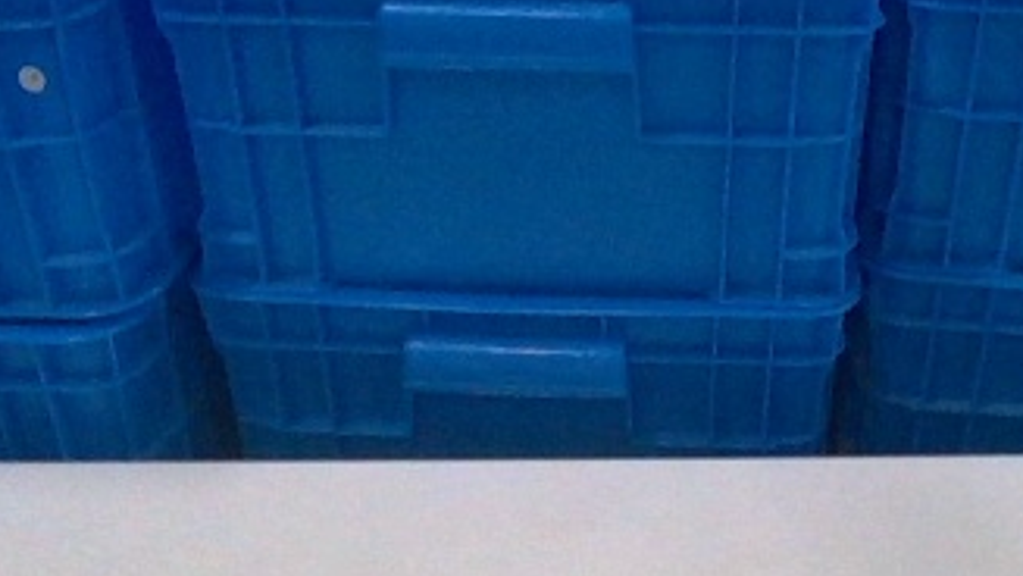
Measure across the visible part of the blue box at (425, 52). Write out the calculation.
Physical span ≈ 29.1 cm
Opposite edges: (178, 49), (866, 60)
Span in pixels = sqrt((866 - 178)^2 + (60 - 49)^2) = 688 px
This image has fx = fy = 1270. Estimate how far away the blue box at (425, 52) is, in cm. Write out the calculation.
Depth = focal length * physical span / span in pixels = 1270 * 29.1 / 688 = 53.7 cm
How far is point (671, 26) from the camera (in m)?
0.521
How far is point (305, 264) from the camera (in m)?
0.588
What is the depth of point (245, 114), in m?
0.549
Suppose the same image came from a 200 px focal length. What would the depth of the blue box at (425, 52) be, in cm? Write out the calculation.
Depth = focal length * physical span / span in pixels = 200 * 29.1 / 688 = 8.5 cm
